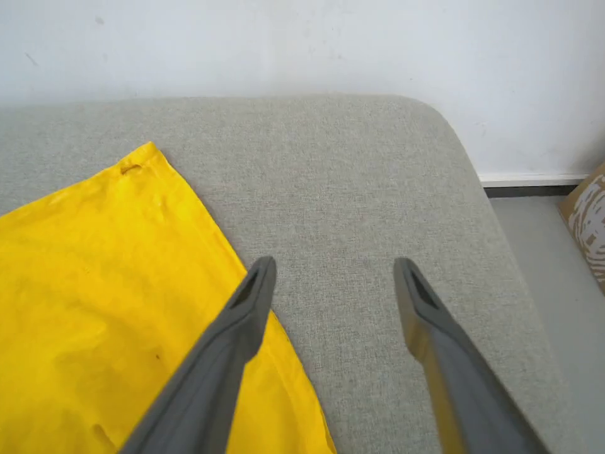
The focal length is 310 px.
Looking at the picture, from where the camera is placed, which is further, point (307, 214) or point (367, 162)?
point (367, 162)

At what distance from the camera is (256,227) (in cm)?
27.3

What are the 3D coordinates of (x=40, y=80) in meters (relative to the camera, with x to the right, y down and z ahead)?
(-0.399, -0.224, 0.496)

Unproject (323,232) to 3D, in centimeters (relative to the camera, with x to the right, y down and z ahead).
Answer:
(1.9, 0.5, 27.1)

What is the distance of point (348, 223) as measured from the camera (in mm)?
277

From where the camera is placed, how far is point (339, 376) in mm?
211

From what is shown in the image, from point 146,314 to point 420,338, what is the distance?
0.21m

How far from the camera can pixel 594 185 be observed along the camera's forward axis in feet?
1.92

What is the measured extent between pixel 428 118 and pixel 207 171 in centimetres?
28.0

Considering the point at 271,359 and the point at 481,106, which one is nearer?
the point at 271,359

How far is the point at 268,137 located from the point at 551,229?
69.1 cm

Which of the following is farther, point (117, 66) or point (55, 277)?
point (117, 66)

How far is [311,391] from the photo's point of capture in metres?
0.21

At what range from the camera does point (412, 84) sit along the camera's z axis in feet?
1.60

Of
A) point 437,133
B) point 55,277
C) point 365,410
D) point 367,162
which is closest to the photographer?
point 365,410

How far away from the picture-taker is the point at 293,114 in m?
0.37

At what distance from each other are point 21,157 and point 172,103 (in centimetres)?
16.1

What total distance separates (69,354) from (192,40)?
0.41 m

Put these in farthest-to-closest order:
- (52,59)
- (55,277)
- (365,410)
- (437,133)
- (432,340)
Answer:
(52,59), (437,133), (55,277), (365,410), (432,340)

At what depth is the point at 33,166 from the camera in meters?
0.32

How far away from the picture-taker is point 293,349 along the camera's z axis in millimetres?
220

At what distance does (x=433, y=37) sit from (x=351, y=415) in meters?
0.48

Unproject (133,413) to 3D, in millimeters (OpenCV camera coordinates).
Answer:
(-103, 114, 197)
